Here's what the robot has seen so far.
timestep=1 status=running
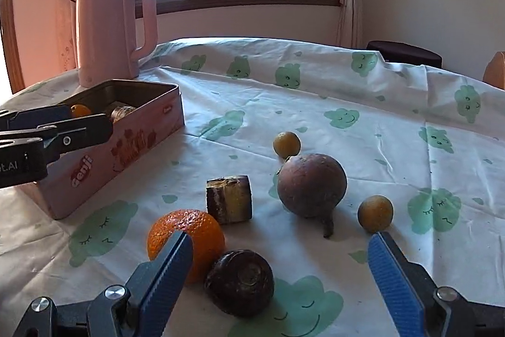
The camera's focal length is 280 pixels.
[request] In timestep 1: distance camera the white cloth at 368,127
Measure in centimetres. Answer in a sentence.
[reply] I'd say 33.3 centimetres.
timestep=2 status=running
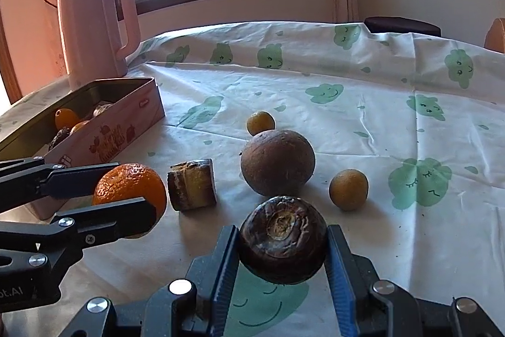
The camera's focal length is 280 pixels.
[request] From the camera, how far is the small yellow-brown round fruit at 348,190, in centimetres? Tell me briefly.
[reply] Close to 17.3 centimetres.
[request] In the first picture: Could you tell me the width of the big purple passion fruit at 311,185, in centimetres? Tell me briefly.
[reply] Roughly 4.6 centimetres.
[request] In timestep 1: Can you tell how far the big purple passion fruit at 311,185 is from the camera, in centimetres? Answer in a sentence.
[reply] It's 18.3 centimetres away.
